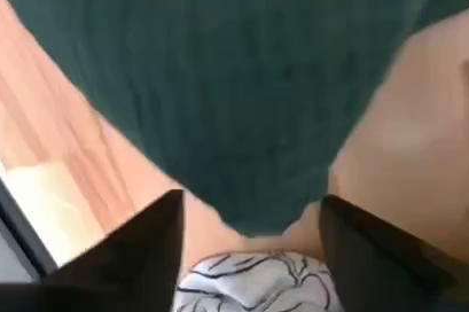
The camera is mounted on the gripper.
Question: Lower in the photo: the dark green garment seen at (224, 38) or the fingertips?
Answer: The fingertips are lower in the photo.

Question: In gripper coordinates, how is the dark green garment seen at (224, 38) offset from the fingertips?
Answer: 0.4 in left, 1.8 in up and 0.9 in forward, gripper frame.

